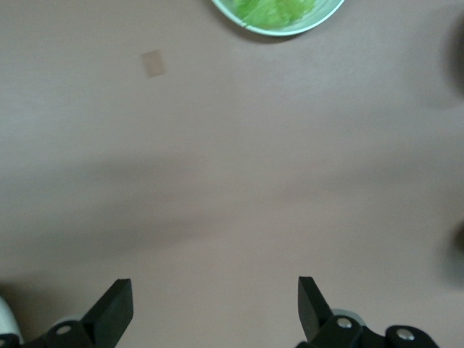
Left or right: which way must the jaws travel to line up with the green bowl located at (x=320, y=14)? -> right
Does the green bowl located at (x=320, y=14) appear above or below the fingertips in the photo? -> above
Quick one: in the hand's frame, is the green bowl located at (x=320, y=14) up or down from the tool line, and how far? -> up 24.3 centimeters
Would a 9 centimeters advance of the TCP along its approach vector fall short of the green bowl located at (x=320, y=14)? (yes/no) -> yes
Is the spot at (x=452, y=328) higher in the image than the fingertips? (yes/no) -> no
